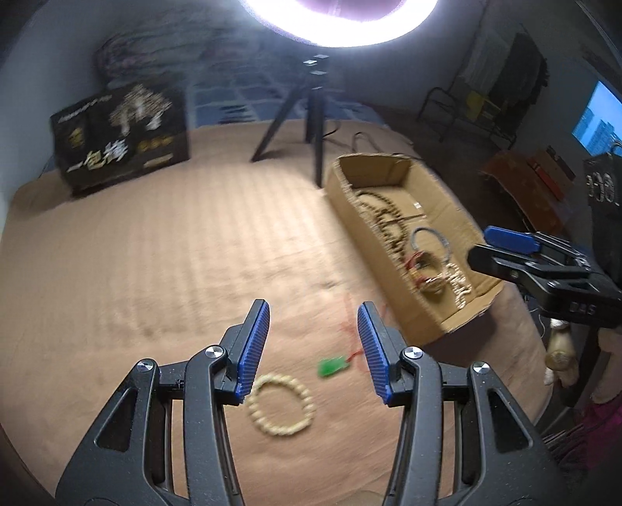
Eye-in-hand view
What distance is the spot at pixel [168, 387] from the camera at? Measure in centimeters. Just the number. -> 6.1
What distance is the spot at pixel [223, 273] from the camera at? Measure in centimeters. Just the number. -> 24.6
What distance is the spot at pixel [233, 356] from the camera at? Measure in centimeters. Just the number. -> 7.6
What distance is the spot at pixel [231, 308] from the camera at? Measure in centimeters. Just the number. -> 22.6
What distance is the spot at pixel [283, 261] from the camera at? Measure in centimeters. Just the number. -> 27.2
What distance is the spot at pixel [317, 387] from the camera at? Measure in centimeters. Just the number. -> 19.7
